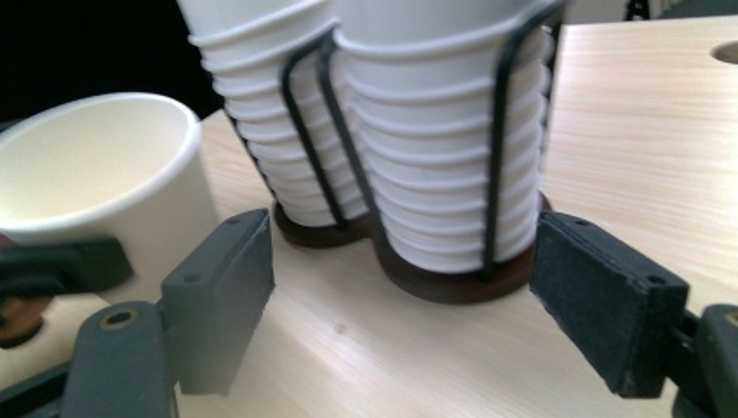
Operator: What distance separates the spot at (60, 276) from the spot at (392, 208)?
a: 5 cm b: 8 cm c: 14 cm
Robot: c
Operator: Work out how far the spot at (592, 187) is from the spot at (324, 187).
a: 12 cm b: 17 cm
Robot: b
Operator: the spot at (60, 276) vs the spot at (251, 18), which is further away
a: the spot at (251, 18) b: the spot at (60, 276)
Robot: a
